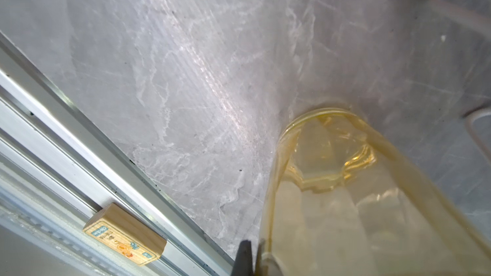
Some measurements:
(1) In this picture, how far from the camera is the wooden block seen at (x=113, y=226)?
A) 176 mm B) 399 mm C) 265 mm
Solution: A)
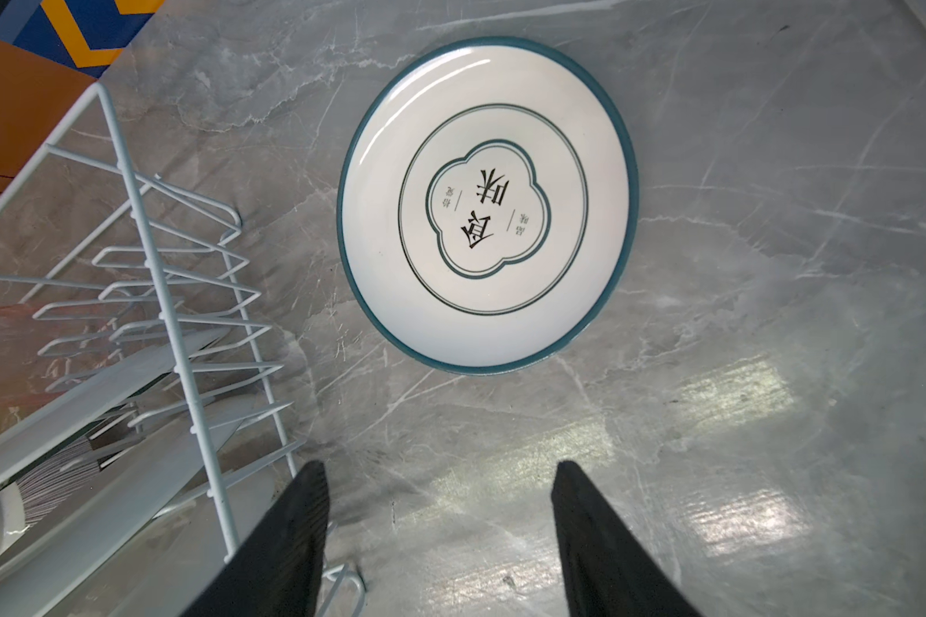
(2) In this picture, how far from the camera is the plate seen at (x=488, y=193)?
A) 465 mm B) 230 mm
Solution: B)
